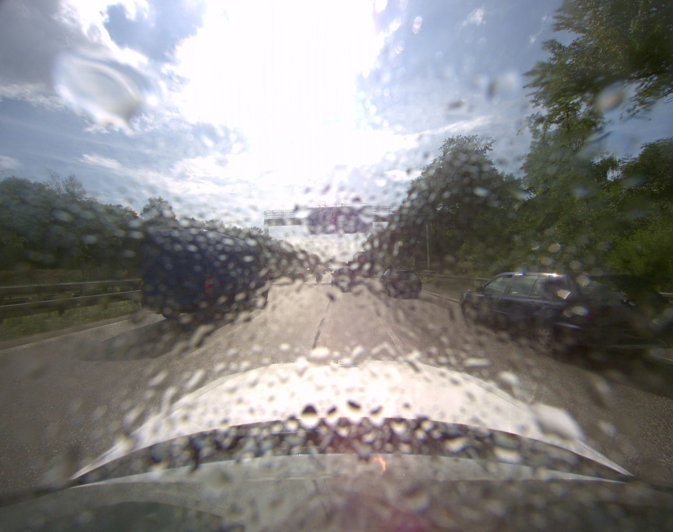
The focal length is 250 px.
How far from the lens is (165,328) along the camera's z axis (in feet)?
21.4

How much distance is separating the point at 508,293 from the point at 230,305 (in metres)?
7.50

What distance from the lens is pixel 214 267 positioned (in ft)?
23.1

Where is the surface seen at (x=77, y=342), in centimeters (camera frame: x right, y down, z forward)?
(-556, 162, 532)

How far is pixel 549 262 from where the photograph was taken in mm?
14568

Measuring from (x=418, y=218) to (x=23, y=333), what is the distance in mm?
31172

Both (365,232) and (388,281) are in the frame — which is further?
(365,232)

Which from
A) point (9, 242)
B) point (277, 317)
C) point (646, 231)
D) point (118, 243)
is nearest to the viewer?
point (277, 317)

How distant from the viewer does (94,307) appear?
854cm

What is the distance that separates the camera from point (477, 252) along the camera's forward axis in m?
24.5

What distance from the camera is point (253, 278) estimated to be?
32.6 feet

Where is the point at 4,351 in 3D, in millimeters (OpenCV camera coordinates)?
(-7520, 1924, 5630)

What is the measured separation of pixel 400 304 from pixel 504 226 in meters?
19.5

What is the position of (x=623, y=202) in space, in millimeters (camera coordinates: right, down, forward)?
(15166, -3280, 13534)

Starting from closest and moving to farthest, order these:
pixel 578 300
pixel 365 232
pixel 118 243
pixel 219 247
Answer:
pixel 578 300, pixel 219 247, pixel 365 232, pixel 118 243

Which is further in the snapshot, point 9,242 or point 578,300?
point 9,242

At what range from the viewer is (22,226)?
40.4 m

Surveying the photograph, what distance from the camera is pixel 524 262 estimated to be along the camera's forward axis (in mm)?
16827

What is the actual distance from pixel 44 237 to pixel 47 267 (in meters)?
5.83

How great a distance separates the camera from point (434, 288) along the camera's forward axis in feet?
56.3

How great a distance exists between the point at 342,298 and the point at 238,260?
5.59 m

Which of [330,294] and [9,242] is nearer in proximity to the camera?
[330,294]

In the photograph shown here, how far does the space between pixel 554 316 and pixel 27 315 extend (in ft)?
37.4
